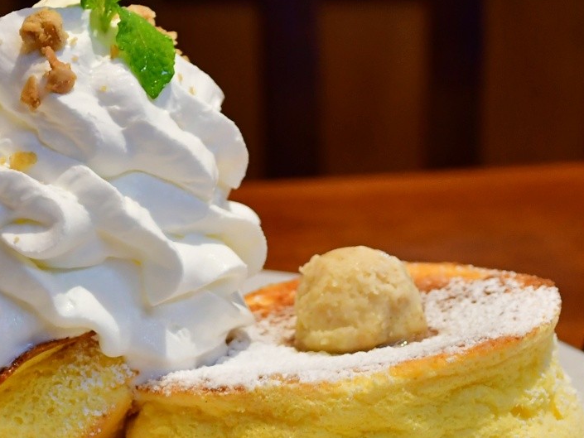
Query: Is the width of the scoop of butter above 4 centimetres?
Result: No
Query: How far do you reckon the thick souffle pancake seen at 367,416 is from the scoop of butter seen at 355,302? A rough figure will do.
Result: Roughly 4 centimetres
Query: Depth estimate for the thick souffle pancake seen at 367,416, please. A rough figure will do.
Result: Roughly 51 centimetres
